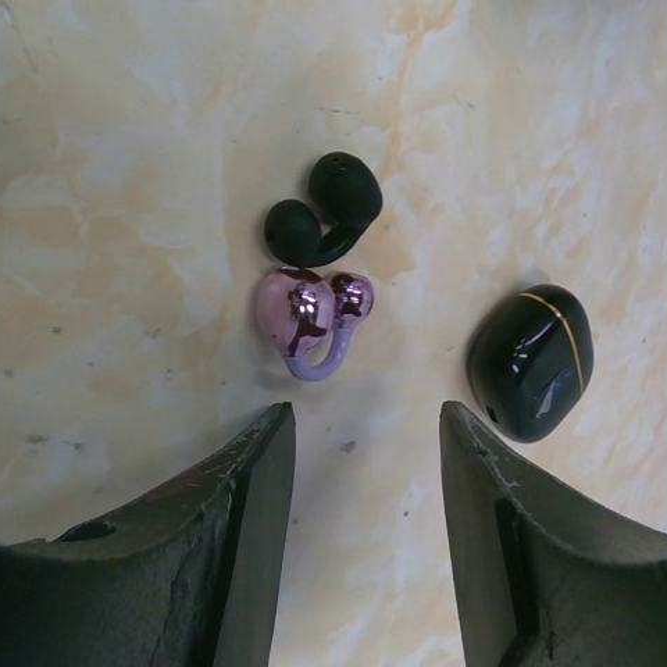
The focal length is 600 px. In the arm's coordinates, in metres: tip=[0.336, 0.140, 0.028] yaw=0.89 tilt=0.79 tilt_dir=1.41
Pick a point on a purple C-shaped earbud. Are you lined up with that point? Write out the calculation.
Purple C-shaped earbud: at (309, 306)
Where the gripper would land, going straight down: (326, 392)
Error right in the picture ≈ -0.011 m
Error up in the picture ≈ 0.033 m
Picture right, in the arm's axes = (cos(yaw), sin(yaw)) = (cos(0.89), sin(0.89)) = (0.629, 0.777)
Picture up, in the arm's axes = (-sin(yaw), cos(yaw)) = (-0.777, 0.629)
Move = error right * picture right + error up * picture up = -0.011 * (0.629, 0.777) + 0.033 * (-0.777, 0.629) = (-0.033, 0.012) m
Goal = tip + move = (0.336, 0.140) + (-0.033, 0.012) = (0.303, 0.152) m
Distance to move = sqrt((-0.033)^2 + 0.012^2) = 0.035 m
Lined up (within 0.02 m)? 0.035 >= 0.02, so no
